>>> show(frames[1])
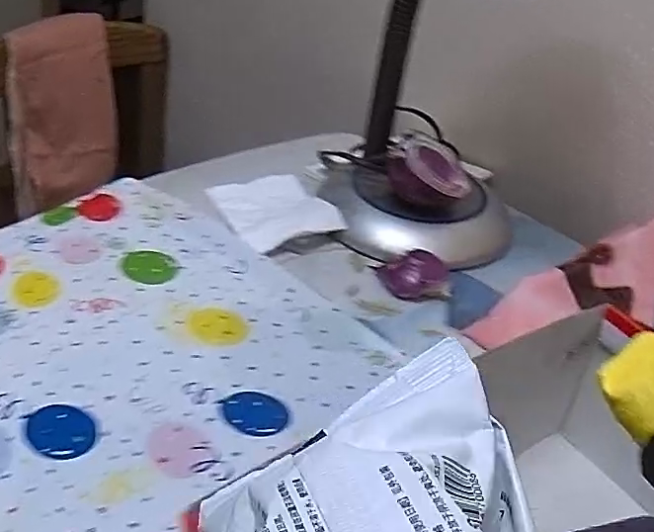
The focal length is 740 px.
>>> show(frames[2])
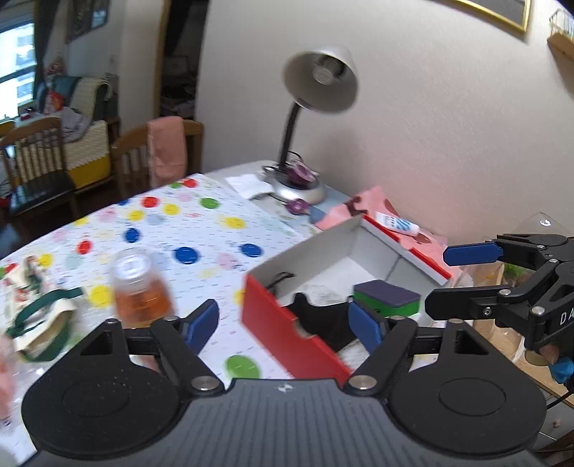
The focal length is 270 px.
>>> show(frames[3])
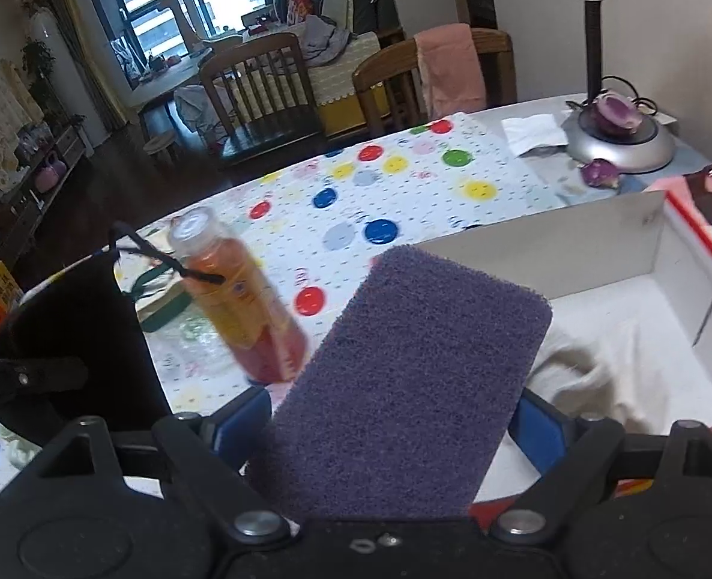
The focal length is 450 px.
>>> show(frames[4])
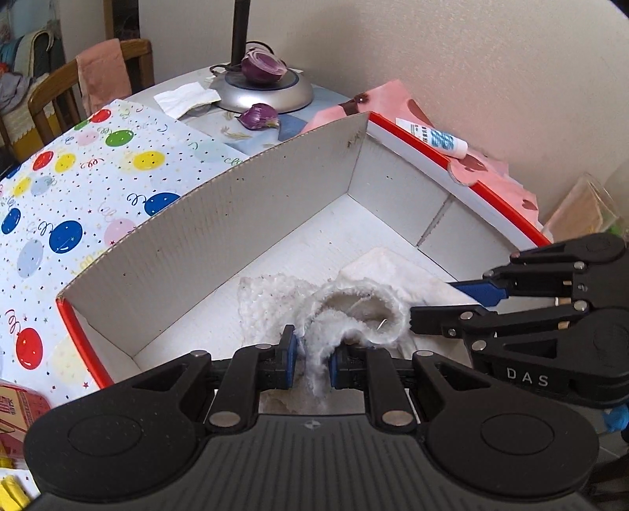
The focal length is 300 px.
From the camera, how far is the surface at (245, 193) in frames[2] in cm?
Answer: 63.4 cm
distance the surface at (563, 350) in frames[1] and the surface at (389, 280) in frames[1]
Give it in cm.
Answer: 18.8 cm
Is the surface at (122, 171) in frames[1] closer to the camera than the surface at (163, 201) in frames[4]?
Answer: no
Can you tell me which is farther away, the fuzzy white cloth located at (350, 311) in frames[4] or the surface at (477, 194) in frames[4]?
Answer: the surface at (477, 194) in frames[4]
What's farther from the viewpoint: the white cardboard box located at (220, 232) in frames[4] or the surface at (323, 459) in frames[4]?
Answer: the white cardboard box located at (220, 232) in frames[4]
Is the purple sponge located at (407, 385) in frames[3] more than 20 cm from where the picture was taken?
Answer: no
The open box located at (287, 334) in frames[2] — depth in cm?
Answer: 28.9 cm
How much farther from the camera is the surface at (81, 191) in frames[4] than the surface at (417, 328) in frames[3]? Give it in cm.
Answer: 11.9 cm
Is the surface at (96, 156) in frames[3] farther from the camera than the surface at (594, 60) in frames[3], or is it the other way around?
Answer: the surface at (96, 156) in frames[3]
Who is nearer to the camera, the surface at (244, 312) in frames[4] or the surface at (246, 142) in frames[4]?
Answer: the surface at (244, 312) in frames[4]
